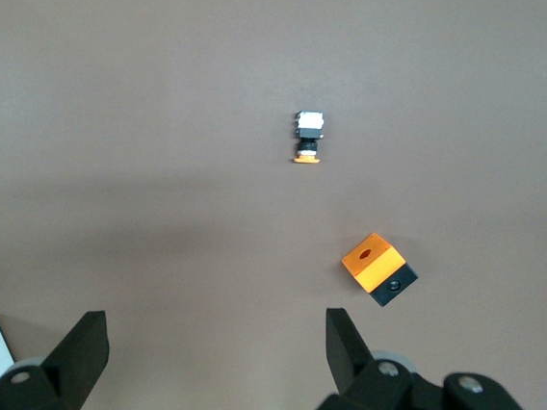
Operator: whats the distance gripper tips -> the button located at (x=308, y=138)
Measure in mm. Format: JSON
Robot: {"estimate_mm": 435}
